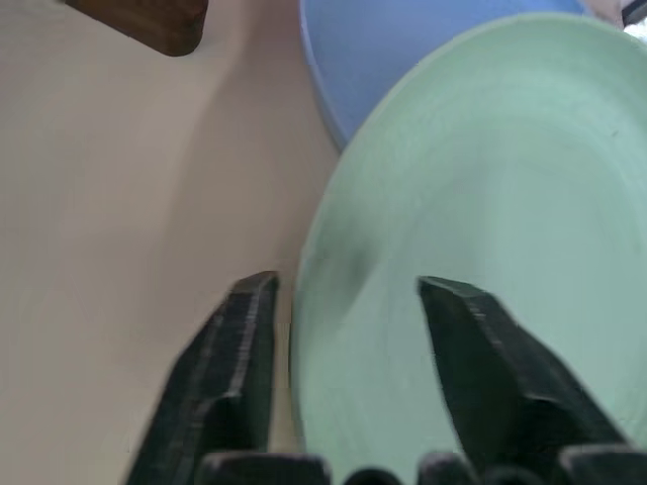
[INFO] range to the point at (178, 230): 13.0 cm
[INFO] depth of the green plate seen at (485, 263): 14.0 cm
[INFO] real distance the point at (519, 385) to the green plate seen at (485, 263): 8.3 cm
[INFO] 3D distance between the point at (161, 223) and the point at (356, 273): 6.5 cm
